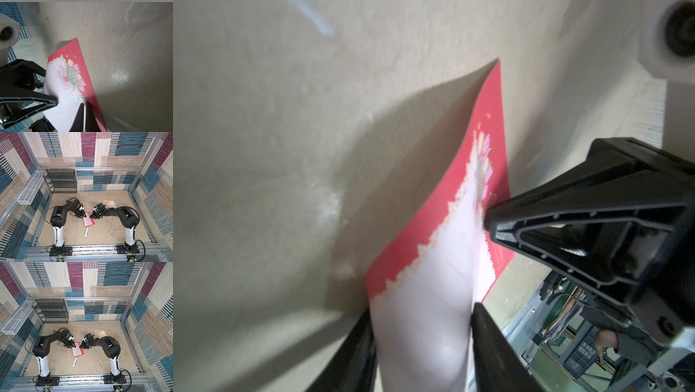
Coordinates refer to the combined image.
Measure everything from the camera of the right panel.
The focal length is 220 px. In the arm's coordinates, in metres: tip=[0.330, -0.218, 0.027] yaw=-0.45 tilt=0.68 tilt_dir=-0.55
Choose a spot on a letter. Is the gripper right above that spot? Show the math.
Letter: at (430, 277)
Going straight down, the gripper lands at: (423, 316)
Error right in the image: about 0.000 m
Error up in the image: about 0.028 m
Image right, in the arm's axes = (cos(yaw), sin(yaw)) = (cos(-0.45), sin(-0.45)) = (0.900, -0.435)
Image up, in the arm's axes = (-sin(yaw), cos(yaw)) = (0.435, 0.900)
Move = error right * image right + error up * image up = 0.000 * (0.900, -0.435) + 0.028 * (0.435, 0.900) = (0.012, 0.025) m
Goal = tip + move = (0.330, -0.218) + (0.012, 0.025) = (0.342, -0.193) m
Distance to move = sqrt(0.012^2 + 0.025^2) = 0.028 m
Lined up (within 0.02 m)? 0.028 >= 0.02, so no
